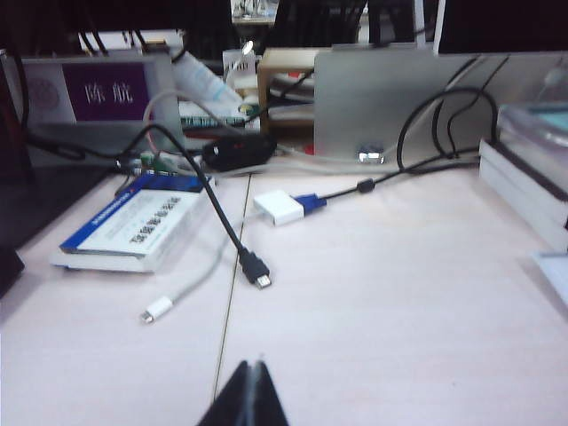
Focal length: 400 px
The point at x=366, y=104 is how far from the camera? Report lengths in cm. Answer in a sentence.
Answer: The point at x=366, y=104 is at a depth of 58.9 centimeters.
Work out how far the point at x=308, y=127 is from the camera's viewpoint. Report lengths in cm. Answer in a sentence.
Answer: From where the picture was taken, the point at x=308, y=127 is about 66.8 centimeters away.
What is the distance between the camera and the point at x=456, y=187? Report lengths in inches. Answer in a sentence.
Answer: The camera is separated from the point at x=456, y=187 by 21.4 inches.
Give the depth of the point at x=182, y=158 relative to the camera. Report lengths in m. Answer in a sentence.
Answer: The estimated depth of the point at x=182, y=158 from the camera is 0.593 meters.
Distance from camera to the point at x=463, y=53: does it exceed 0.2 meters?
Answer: yes
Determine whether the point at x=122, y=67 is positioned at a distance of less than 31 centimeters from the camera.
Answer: no
